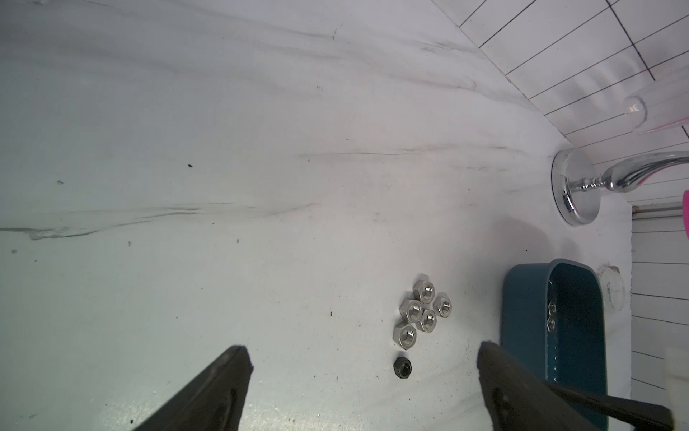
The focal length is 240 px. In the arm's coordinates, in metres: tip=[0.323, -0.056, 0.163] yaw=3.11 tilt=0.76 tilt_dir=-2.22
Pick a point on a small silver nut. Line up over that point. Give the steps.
Small silver nut: at (405, 333)
Spot straight below the gripper: (275, 294)
Gap right in the image ≈ 0.149 m
Gap up in the image ≈ -0.053 m
Image right, in the arm's axes = (cos(yaw), sin(yaw)) = (cos(3.11), sin(3.11)) = (-1.000, 0.032)
Image up, in the arm's axes = (-sin(yaw), cos(yaw)) = (-0.032, -1.000)
Move = gap right × image right + gap up × image up = 0.149 × (-1.000, 0.032) + (-0.053) × (-0.032, -1.000) = (-0.147, 0.058) m
Target = tip + move = (0.323, -0.056) + (-0.147, 0.058) = (0.176, 0.002) m
Length of the move = √((-0.147)² + 0.058²) = 0.158 m
Lined up before moving (within 0.02 m)? 0.158 ≥ 0.02, so no
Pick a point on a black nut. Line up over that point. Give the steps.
Black nut: at (403, 364)
Spot straight below the gripper: (275, 294)
Gap right in the image ≈ 0.138 m
Gap up in the image ≈ -0.081 m
Image right, in the arm's axes = (cos(yaw), sin(yaw)) = (cos(3.11), sin(3.11)) = (-1.000, 0.032)
Image up, in the arm's axes = (-sin(yaw), cos(yaw)) = (-0.032, -1.000)
Move = gap right × image right + gap up × image up = 0.138 × (-1.000, 0.032) + (-0.081) × (-0.032, -1.000) = (-0.135, 0.085) m
Target = tip + move = (0.323, -0.056) + (-0.135, 0.085) = (0.188, 0.029) m
Length of the move = √((-0.135)² + 0.085²) = 0.160 m
Lined up before moving (within 0.02 m)? 0.160 ≥ 0.02, so no
